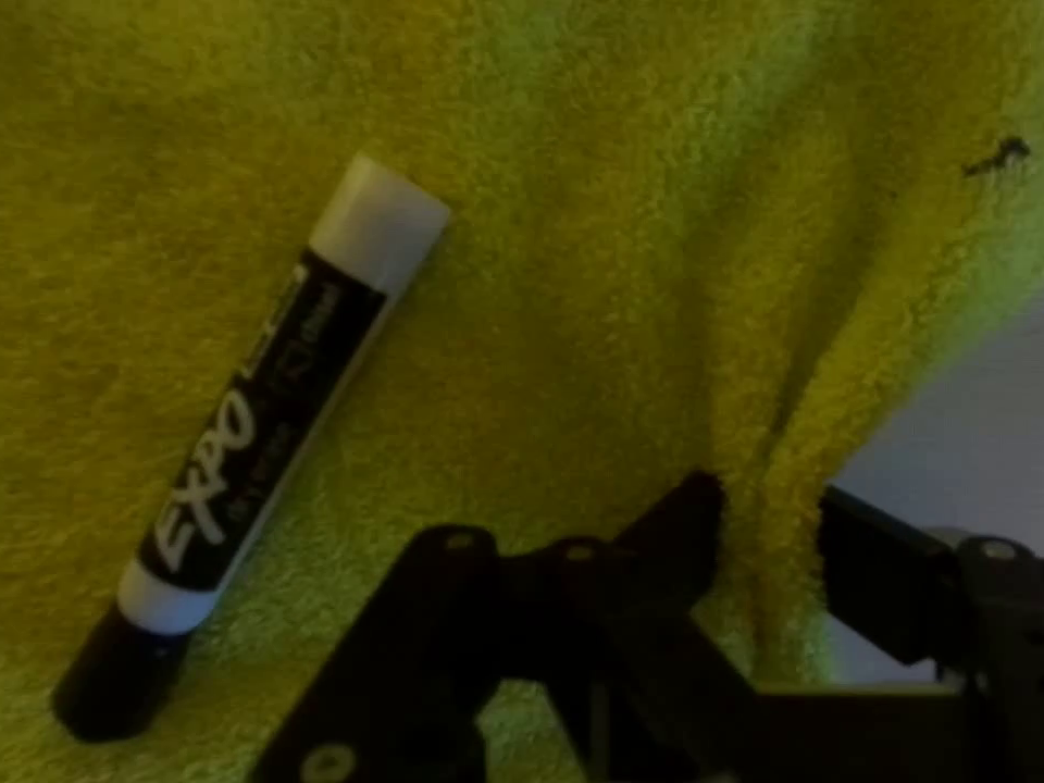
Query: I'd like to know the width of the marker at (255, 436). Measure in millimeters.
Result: Around 17 millimeters.
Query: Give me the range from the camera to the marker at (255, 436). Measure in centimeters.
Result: Around 14.4 centimeters.
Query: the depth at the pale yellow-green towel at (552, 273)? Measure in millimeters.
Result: Around 151 millimeters.
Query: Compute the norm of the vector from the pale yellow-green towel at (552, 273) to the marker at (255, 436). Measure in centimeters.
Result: Around 6.2 centimeters.
